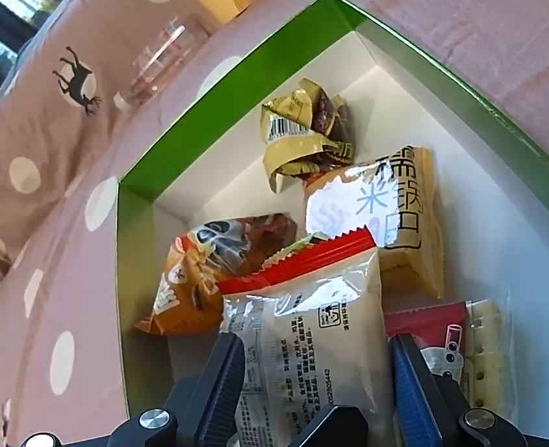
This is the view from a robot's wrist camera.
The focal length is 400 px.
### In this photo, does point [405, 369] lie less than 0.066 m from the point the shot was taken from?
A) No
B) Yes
A) No

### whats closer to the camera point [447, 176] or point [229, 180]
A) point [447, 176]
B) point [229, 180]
A) point [447, 176]

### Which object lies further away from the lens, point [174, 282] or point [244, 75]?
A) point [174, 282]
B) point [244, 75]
B) point [244, 75]

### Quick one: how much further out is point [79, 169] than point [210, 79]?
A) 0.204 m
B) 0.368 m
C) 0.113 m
A) 0.204 m

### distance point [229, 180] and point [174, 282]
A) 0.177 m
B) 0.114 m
B) 0.114 m

